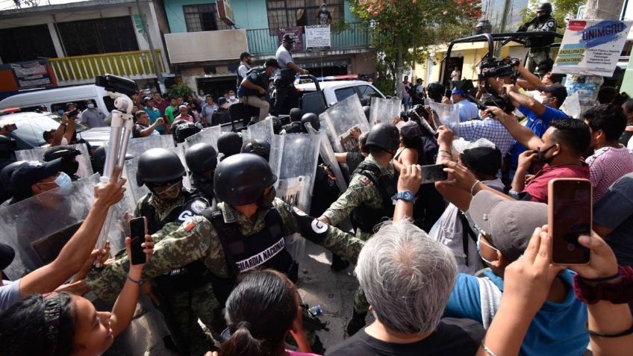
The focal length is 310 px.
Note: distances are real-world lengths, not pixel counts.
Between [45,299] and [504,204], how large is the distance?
1625 mm

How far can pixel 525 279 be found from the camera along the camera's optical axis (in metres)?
0.86

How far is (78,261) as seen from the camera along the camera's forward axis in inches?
57.6

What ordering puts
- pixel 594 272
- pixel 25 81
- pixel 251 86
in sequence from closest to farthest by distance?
1. pixel 594 272
2. pixel 251 86
3. pixel 25 81

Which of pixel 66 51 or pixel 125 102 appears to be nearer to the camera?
pixel 125 102

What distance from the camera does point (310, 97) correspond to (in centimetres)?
612

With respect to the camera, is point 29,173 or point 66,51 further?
point 66,51

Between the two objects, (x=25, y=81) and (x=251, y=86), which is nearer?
(x=251, y=86)

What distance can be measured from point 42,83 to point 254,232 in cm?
1852

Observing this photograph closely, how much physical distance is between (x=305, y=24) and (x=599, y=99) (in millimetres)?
14164

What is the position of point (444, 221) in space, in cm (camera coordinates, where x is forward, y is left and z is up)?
(196, -82, -28)

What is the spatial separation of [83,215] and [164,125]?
6.91 meters

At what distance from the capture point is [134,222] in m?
1.44

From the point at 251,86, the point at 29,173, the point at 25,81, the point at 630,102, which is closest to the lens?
the point at 29,173

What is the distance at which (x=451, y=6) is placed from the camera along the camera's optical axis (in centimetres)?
1162

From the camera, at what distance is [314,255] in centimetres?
366

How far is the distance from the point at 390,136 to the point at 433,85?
335cm

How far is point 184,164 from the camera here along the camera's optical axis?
3623mm

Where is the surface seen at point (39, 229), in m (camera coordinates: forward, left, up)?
(1.82, 1.63, -0.30)

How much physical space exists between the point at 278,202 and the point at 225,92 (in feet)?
55.0

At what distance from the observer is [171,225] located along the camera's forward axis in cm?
187

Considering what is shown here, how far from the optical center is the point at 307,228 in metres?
1.90

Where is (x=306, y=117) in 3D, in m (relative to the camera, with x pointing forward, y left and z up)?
(4.35, 0.14, 0.86)
